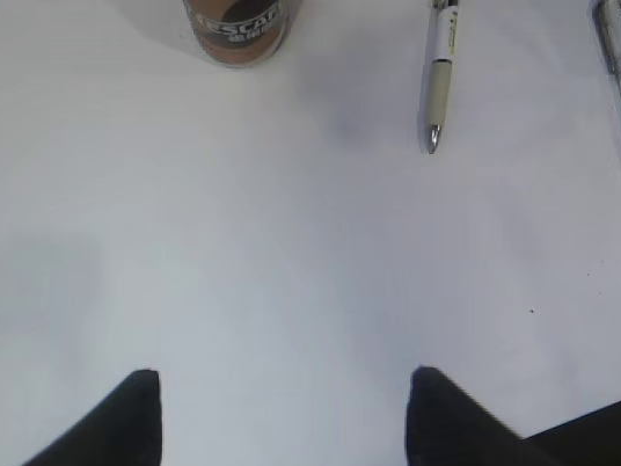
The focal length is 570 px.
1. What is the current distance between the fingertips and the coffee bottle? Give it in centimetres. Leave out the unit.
23.2
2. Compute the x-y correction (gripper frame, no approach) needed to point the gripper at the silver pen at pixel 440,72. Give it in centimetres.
right by 9.6; up by 5.4
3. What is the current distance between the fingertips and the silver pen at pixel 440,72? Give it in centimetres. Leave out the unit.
28.2
